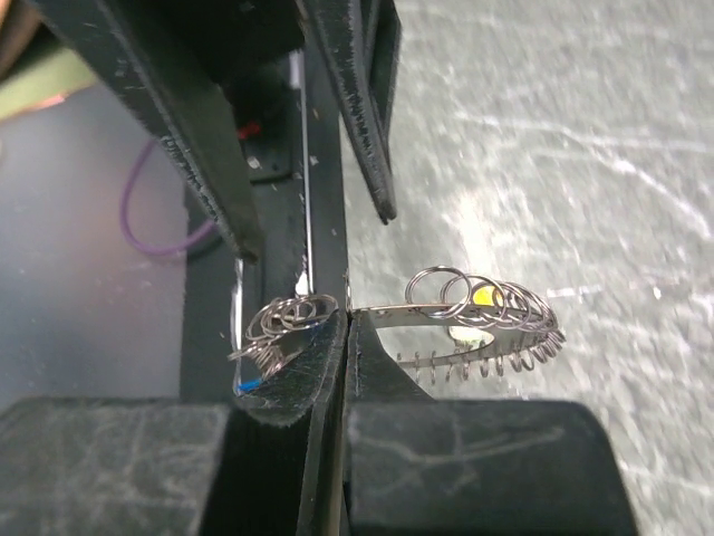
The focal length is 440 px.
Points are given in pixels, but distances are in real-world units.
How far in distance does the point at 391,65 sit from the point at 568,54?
391mm

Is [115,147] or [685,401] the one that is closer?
[685,401]

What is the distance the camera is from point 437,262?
39.3 centimetres

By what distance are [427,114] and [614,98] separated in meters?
0.182

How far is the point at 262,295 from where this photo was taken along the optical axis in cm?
40.1

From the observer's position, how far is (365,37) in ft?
0.425

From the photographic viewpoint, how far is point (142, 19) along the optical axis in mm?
118

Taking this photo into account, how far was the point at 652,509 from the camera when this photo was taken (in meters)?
0.307

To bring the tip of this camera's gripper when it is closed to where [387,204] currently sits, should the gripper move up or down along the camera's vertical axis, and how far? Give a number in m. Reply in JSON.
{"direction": "up", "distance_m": 0.036}

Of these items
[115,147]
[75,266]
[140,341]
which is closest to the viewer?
[140,341]

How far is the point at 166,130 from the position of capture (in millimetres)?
121

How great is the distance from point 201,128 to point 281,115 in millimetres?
361

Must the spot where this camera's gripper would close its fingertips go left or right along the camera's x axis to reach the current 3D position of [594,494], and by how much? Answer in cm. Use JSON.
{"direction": "right", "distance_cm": 2.1}

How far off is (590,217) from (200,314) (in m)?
0.363

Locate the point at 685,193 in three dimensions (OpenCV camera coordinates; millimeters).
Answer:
(283, -64, 383)

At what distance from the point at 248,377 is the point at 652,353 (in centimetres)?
32.9

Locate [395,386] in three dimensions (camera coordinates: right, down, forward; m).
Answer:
(0.006, 0.023, 0.083)

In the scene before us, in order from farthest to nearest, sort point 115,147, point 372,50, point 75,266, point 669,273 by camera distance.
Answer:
point 115,147, point 75,266, point 669,273, point 372,50

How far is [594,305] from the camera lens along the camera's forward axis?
0.361 m

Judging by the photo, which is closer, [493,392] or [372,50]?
[372,50]

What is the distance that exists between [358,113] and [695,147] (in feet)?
1.372

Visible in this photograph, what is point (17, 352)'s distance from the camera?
1.361ft

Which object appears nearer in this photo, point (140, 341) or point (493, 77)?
point (140, 341)

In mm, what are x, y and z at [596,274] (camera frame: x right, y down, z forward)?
(196, 7, 370)

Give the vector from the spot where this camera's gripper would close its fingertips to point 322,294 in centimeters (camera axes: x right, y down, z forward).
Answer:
(-3.3, 0.7, 24.9)

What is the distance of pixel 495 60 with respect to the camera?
0.462m

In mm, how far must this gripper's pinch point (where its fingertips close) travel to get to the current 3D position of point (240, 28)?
107
